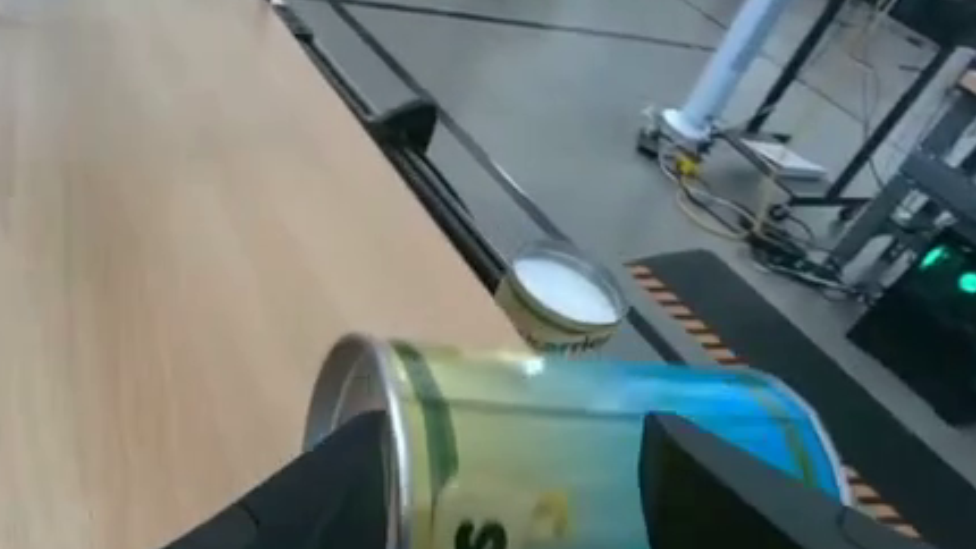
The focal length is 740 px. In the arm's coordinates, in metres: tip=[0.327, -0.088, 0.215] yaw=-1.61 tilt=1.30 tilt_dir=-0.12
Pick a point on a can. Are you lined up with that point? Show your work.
Can: pixel (589, 509)
Spot straight below the gripper: (505, 484)
Error right in the image ≈ 0.015 m
Error up in the image ≈ 0.001 m
Image right, in the arm's axes = (cos(yaw), sin(yaw)) = (cos(-1.61), sin(-1.61)) = (-0.039, -0.999)
Image up, in the arm's axes = (-sin(yaw), cos(yaw)) = (0.999, -0.039)
Move = error right · image right + error up · image up = 0.015 · (-0.039, -0.999) + 0.001 · (0.999, -0.039) = (0.000, -0.015) m
Target = tip + move = (0.327, -0.088) + (0.000, -0.015) = (0.327, -0.103) m
Distance to move = √(0.000² + (-0.015)²) = 0.015 m
Lined up (within 0.02 m)? 0.015 < 0.02, so yes
